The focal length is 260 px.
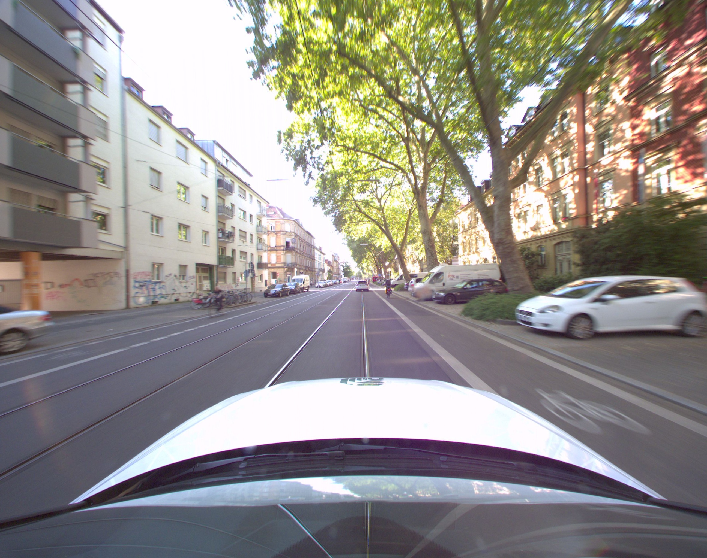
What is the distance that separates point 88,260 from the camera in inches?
656

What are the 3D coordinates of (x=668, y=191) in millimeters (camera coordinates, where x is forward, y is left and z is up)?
(14421, -16912, 4635)

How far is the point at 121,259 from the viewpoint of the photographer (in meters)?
16.7

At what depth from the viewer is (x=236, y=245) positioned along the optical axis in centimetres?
3219

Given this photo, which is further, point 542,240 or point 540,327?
point 542,240

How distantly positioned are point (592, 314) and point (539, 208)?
72.8 feet

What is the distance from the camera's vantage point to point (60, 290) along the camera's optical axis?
16.7 m

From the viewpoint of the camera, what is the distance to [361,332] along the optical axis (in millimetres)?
7563

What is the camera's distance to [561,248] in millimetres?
21815

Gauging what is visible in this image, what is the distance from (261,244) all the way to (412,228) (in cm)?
2500

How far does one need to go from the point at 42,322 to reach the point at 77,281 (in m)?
12.9

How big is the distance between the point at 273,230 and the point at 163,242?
38892 millimetres

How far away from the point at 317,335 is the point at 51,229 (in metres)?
13.7

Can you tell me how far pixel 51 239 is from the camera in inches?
462

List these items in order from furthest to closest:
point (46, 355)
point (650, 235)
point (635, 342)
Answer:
point (650, 235), point (46, 355), point (635, 342)

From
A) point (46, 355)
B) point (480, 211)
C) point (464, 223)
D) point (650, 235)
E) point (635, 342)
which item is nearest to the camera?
point (635, 342)

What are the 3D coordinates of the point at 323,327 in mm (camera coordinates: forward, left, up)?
(8686, 1132, -1609)

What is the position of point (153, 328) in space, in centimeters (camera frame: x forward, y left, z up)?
(1077, 835, -205)

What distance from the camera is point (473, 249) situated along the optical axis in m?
40.0

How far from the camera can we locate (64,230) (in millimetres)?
12224

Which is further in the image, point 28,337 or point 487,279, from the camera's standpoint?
point 487,279

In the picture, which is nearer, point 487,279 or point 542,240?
point 487,279

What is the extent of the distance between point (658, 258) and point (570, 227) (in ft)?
30.2
